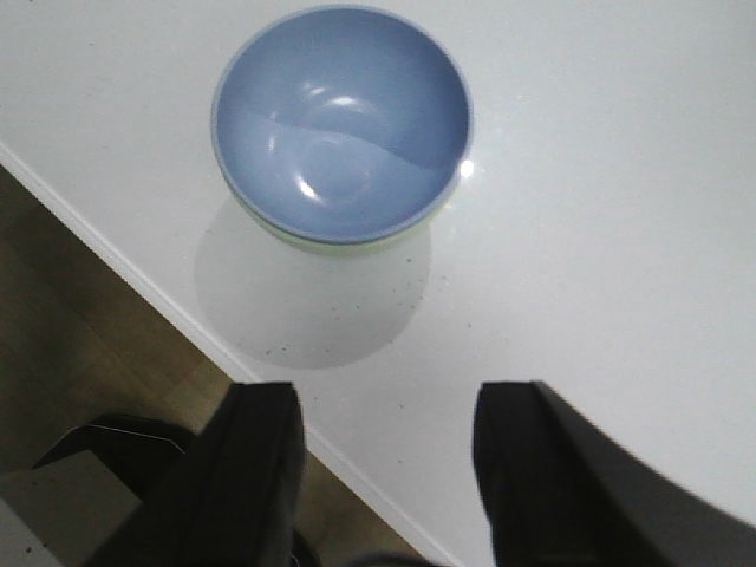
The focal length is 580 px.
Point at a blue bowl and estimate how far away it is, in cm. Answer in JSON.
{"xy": [343, 106], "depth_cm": 35.8}
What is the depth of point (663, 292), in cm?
35.3
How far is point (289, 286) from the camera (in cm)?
34.5
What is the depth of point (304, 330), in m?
0.335
